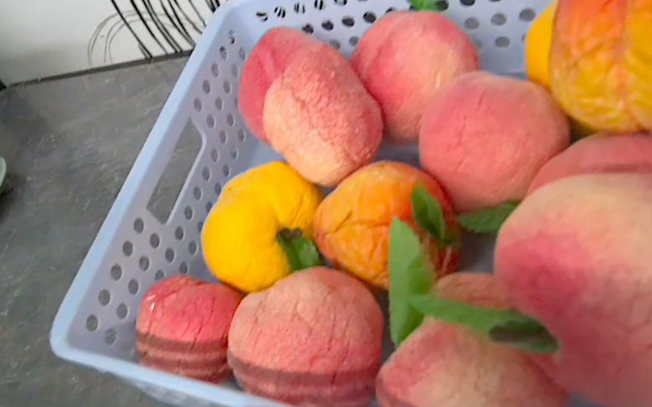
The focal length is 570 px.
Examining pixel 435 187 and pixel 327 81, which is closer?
pixel 435 187

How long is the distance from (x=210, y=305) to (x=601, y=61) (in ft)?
0.63

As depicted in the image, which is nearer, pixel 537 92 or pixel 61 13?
pixel 537 92

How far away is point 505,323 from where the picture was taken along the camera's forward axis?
7.81 inches

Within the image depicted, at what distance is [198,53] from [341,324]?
0.682ft

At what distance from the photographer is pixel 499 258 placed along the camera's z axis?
0.653 ft

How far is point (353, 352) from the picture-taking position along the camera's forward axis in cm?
24.4

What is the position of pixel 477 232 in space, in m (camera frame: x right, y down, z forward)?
(0.069, 0.014, 0.283)

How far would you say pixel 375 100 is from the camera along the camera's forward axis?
1.068 ft

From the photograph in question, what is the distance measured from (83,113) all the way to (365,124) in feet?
1.24

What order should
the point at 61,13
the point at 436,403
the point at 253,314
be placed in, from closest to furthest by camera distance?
the point at 436,403 → the point at 253,314 → the point at 61,13

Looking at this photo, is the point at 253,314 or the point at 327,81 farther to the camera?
the point at 327,81

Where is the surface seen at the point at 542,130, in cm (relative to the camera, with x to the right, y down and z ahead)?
(9.2, -2.9, 26.9)

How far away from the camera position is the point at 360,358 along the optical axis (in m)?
0.24

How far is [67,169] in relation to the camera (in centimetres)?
50.9

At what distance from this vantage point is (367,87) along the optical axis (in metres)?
0.33

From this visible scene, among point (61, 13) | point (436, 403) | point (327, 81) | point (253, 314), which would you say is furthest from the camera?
point (61, 13)

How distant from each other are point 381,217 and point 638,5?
0.12m

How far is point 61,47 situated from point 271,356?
0.55 metres

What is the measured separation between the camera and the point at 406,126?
328 millimetres

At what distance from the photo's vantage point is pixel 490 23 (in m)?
0.35

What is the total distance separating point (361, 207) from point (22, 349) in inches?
11.54

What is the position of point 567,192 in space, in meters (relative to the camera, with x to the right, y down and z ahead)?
(0.073, -0.003, 0.190)
